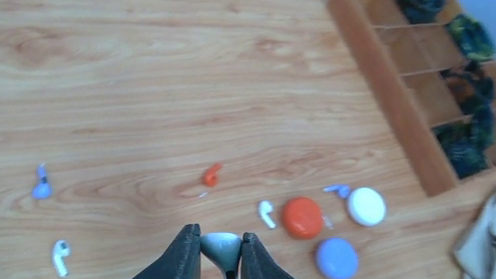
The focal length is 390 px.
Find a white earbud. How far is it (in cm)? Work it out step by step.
Position in the image: (61, 248)
Endpoints: (61, 240), (61, 276)
Size in pixels = 276 - 240 = 36 px
Physical size ≈ 3.2 cm
Distance from the camera = focal length · physical size / size in pixels = 390 · 3.2 / 36 = 34.7 cm
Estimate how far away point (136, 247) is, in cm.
38.3
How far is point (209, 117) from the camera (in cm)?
47.0
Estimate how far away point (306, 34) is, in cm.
58.9
